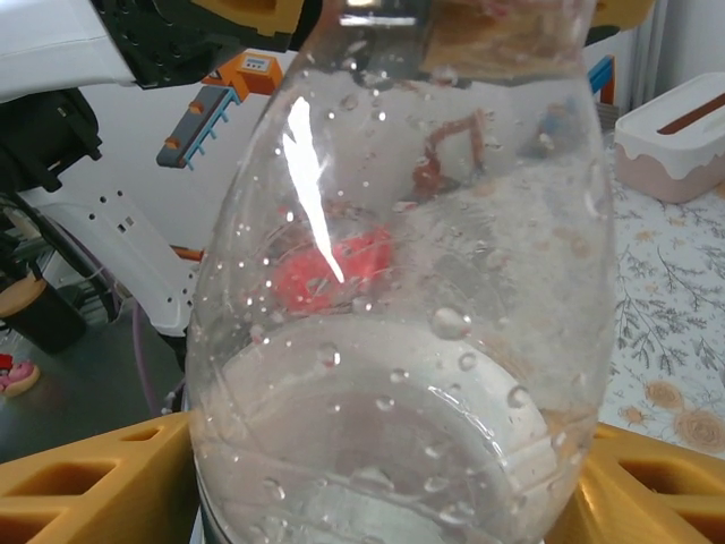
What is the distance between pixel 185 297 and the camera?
1.588 feet

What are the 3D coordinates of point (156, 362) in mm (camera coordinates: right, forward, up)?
(-314, 674, -138)

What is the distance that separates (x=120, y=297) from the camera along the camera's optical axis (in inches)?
31.01

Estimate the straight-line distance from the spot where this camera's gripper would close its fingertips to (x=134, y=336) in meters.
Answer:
0.75

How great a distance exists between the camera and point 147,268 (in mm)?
443

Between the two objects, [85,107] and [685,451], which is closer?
[685,451]

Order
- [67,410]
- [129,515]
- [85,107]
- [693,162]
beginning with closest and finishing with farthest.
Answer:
[129,515], [85,107], [693,162], [67,410]

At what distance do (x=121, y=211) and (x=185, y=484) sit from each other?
40.2 cm

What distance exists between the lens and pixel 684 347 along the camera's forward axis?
0.46 meters

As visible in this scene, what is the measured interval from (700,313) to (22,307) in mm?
925

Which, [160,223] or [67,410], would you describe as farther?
[160,223]

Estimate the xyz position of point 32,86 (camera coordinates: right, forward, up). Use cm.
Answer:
(-20.7, 27.6, 11.5)

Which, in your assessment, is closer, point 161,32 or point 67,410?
point 161,32

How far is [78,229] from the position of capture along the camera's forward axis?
39.6 centimetres

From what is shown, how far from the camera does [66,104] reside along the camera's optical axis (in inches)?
14.44

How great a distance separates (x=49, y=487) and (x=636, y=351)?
0.53 metres

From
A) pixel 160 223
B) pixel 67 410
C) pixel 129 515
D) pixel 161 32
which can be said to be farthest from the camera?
pixel 160 223

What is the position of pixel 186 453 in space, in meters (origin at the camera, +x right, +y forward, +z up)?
(-0.034, 0.084, -0.035)

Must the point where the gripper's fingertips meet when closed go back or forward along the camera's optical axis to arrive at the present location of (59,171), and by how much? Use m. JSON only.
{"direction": "forward", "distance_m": 0.278}

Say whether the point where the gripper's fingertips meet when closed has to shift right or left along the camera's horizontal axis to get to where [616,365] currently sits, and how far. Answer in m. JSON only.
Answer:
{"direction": "right", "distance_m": 0.267}

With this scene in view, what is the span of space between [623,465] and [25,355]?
0.97 m

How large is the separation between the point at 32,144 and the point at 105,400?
0.44m

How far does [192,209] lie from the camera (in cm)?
77.2

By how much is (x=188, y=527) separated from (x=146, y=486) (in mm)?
22

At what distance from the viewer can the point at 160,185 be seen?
733 mm

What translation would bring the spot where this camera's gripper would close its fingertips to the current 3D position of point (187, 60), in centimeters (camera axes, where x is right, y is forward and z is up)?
(-8.2, 11.2, 13.2)

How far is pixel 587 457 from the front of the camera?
72mm
